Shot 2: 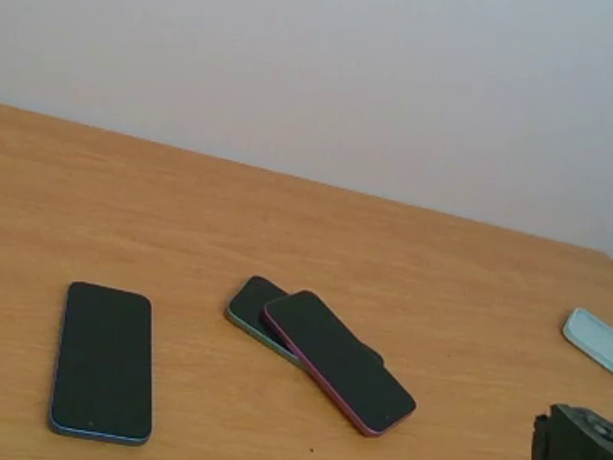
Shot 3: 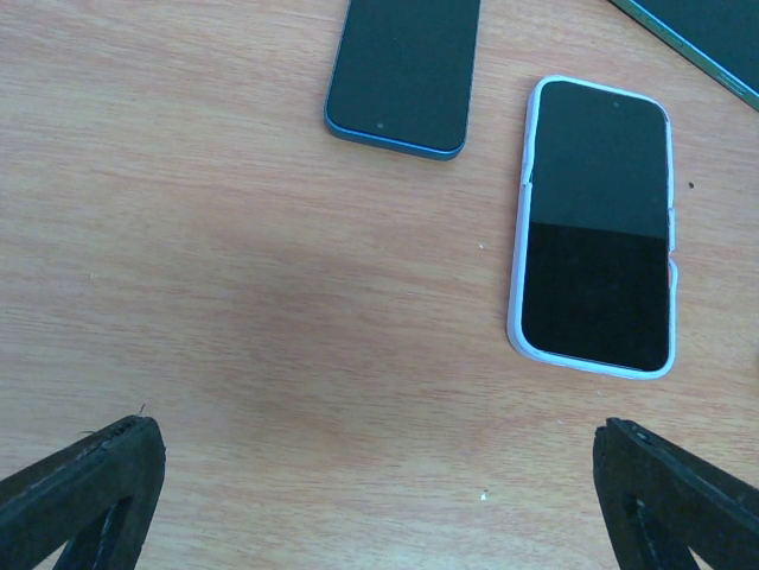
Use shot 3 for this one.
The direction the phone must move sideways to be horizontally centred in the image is left.
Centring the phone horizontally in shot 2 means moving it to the right.
